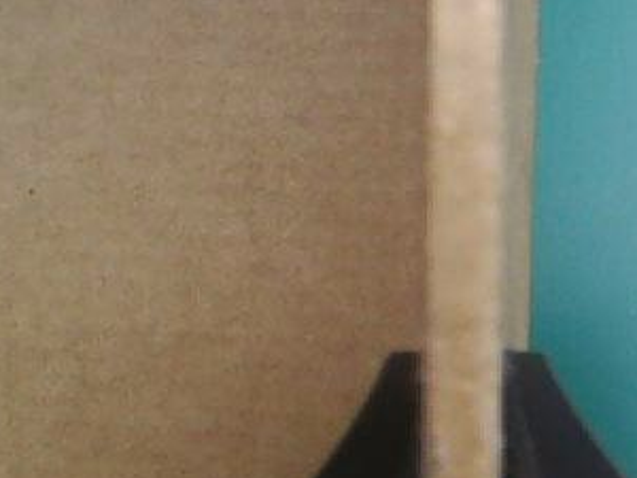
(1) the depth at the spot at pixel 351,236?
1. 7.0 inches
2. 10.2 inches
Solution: 1
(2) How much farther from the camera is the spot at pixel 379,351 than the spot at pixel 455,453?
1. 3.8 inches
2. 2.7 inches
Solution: 1
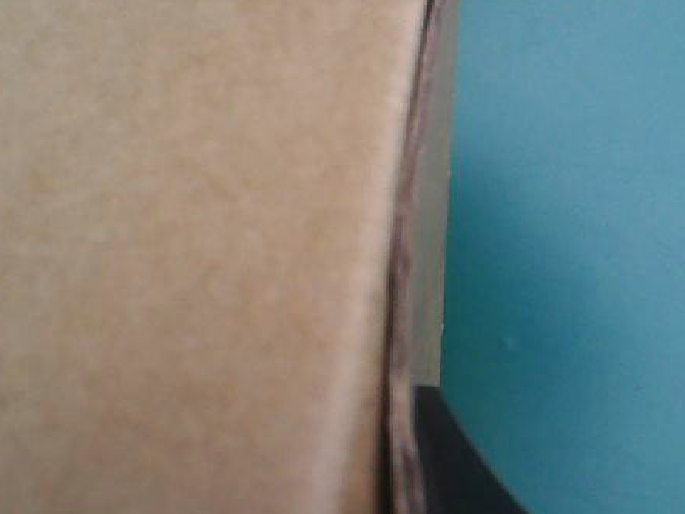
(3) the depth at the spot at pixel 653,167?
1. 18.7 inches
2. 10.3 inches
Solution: 2
